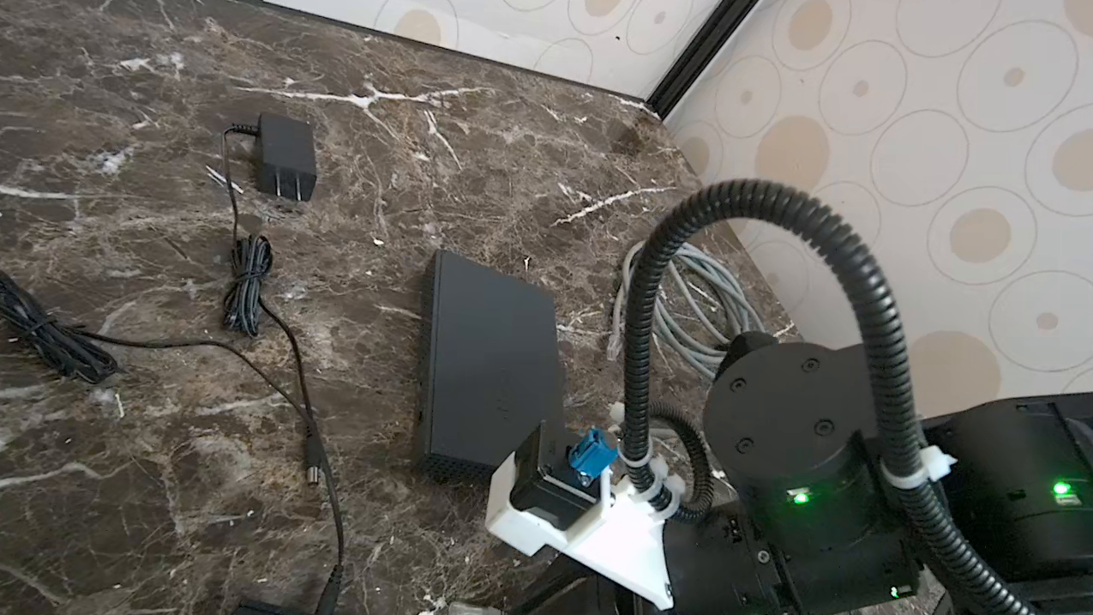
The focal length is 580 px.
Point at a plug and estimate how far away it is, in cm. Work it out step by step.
Location: (284, 148)
Opposite edges: (285, 117), (285, 197)
Span in the image = 197 - 117 = 80 px
True span ~ 5.6 cm
Distance = focal length * true span / span in the image = 580 * 5.6 / 80 = 40.6 cm
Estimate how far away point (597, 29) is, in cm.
75.6
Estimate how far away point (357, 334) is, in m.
0.382
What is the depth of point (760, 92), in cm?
82.3
